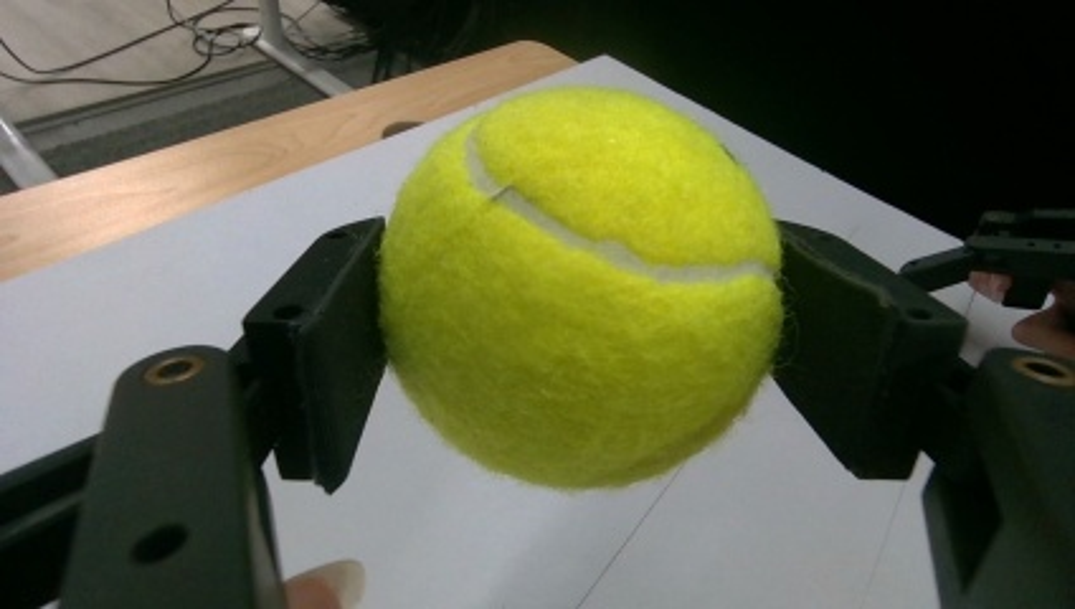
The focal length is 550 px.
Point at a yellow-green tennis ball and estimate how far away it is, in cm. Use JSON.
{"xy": [579, 252], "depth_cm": 7.6}
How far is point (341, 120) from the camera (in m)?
0.452
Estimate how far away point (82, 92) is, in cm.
149.6
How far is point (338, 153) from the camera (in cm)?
42.1
